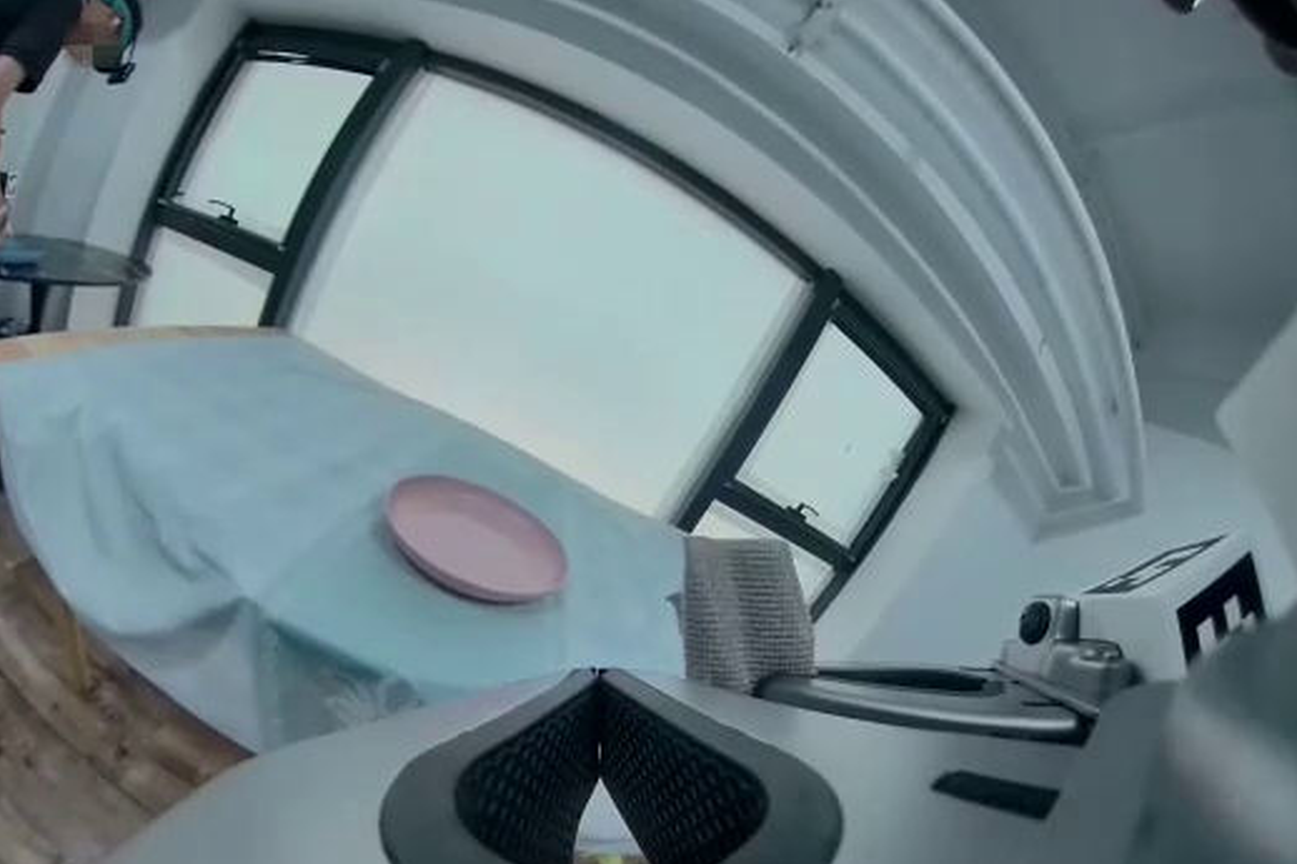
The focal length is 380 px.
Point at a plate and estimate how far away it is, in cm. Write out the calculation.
Position in the image: (474, 537)
Endpoints: (386, 505), (565, 582)
Size in pixels = sqrt((565 - 386)^2 + (582 - 505)^2) = 195 px
True size ≈ 24.5 cm
Depth = focal length * true size / size in pixels = 380 * 24.5 / 195 = 47.7 cm
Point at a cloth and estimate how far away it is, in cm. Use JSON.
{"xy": [744, 609], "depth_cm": 12.1}
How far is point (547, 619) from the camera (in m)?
0.426
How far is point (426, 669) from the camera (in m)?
0.280
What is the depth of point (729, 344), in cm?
129.1
